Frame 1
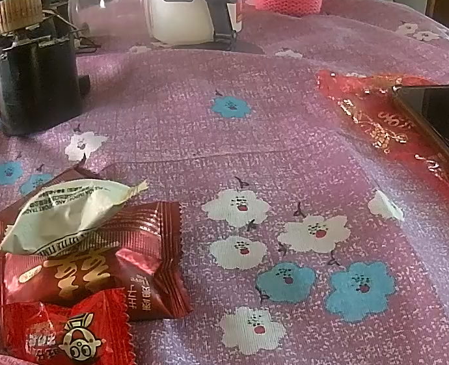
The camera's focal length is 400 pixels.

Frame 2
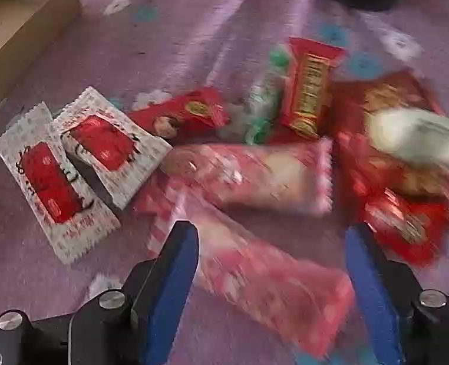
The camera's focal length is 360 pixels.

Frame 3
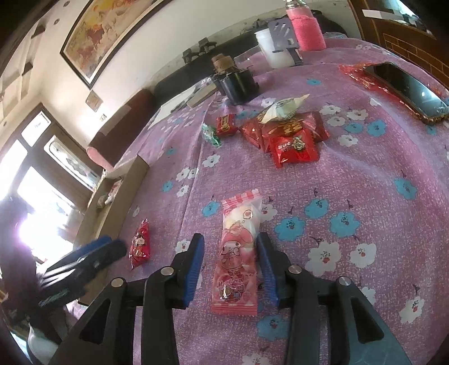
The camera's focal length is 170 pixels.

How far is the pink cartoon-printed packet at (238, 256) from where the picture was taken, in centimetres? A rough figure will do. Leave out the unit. 11
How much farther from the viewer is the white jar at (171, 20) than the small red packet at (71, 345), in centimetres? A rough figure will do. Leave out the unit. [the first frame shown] 21
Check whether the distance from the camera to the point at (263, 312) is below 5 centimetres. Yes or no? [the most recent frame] no
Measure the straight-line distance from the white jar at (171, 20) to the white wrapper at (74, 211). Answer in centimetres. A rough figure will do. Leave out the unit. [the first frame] 25
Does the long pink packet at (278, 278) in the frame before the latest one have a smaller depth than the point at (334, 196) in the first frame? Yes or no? yes
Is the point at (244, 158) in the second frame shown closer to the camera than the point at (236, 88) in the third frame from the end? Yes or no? yes
